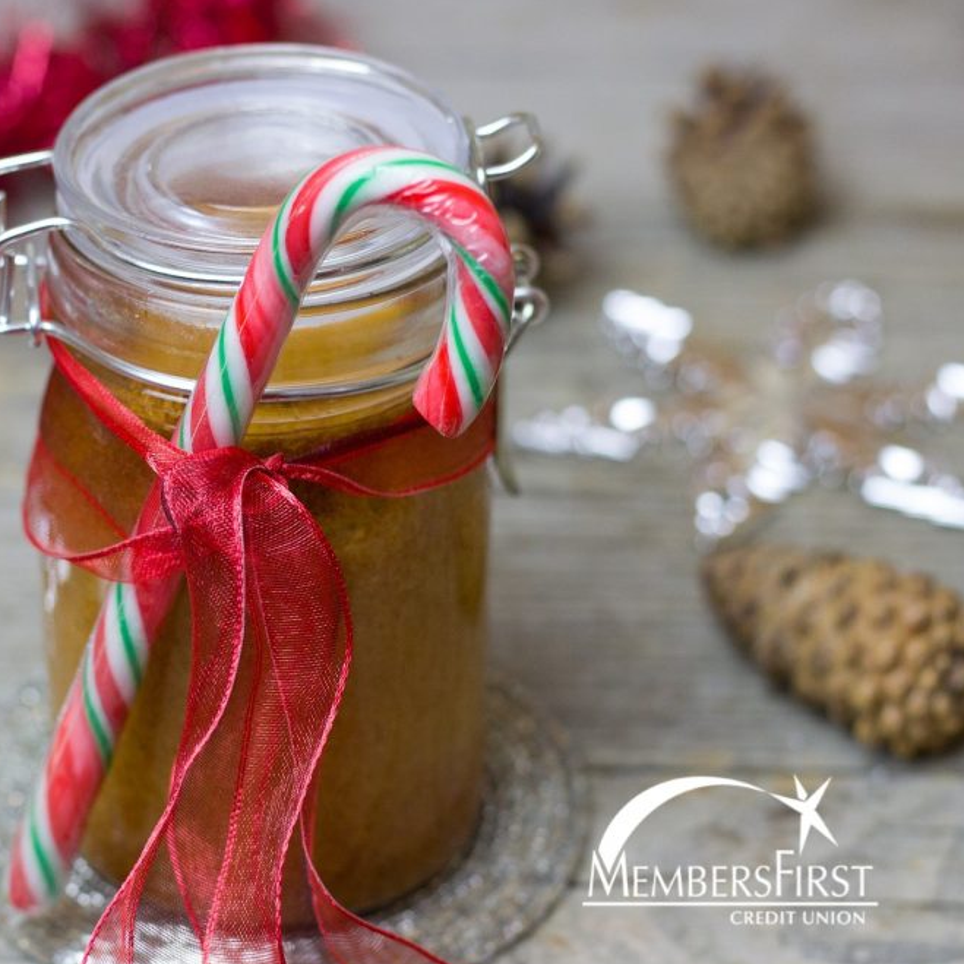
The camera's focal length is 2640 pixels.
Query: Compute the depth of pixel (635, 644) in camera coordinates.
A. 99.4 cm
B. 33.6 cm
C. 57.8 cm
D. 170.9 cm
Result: C.
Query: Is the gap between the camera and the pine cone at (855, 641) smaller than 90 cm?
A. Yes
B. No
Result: A.
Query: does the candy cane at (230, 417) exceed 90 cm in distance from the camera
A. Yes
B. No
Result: B.
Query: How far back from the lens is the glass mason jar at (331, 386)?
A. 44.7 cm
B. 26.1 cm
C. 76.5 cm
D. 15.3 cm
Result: A.
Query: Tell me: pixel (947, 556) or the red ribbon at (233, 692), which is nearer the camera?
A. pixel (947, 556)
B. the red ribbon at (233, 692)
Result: B.
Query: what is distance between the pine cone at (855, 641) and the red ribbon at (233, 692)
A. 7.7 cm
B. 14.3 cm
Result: B.
